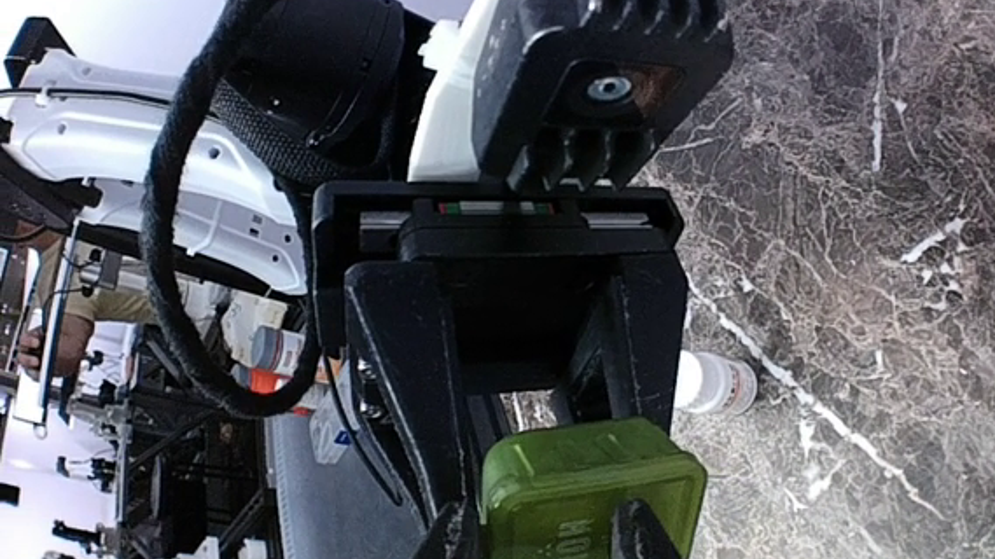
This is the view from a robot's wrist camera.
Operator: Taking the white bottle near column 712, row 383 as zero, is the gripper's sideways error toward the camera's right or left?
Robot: left
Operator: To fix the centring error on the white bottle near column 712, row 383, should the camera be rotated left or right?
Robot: right
